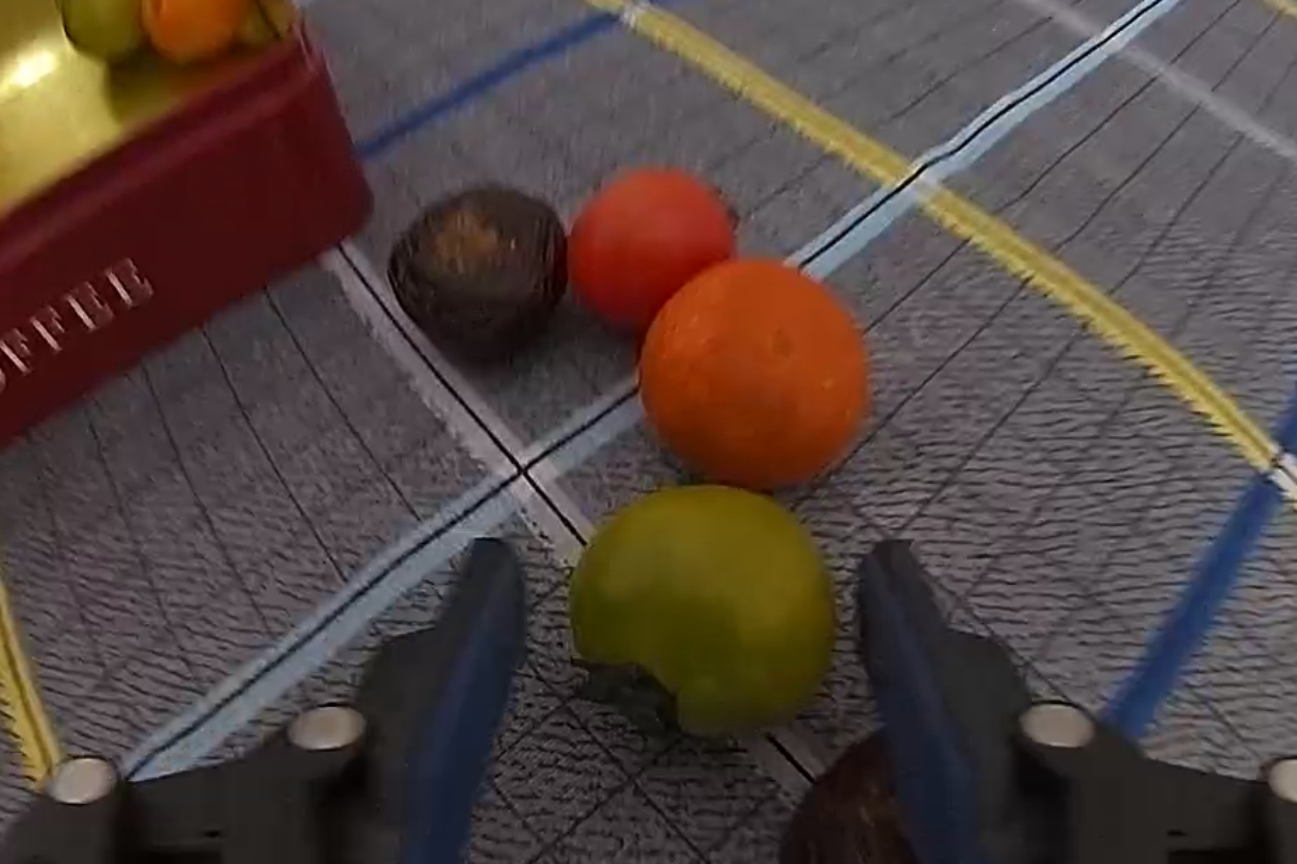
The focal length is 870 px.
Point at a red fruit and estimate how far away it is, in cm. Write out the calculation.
Location: (652, 227)
Opposite edges: (579, 295), (709, 186)
Apparent size = sqrt((709 - 579)^2 + (295 - 186)^2) = 170 px
Real size ≈ 3.1 cm
Distance from the camera = focal length * real size / apparent size = 870 * 3.1 / 170 = 15.9 cm
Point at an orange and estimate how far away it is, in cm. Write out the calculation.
Location: (753, 359)
Opposite edges: (653, 324), (858, 426)
Apparent size = sqrt((858 - 653)^2 + (426 - 324)^2) = 229 px
Real size ≈ 3.6 cm
Distance from the camera = focal length * real size / apparent size = 870 * 3.6 / 229 = 13.7 cm
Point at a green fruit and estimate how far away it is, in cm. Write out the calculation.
Location: (698, 588)
Opposite edges: (600, 526), (822, 679)
Apparent size = sqrt((822 - 600)^2 + (679 - 526)^2) = 270 px
Real size ≈ 3.6 cm
Distance from the camera = focal length * real size / apparent size = 870 * 3.6 / 270 = 11.6 cm
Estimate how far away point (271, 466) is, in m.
0.15
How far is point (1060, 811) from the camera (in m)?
0.06
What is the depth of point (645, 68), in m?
0.22
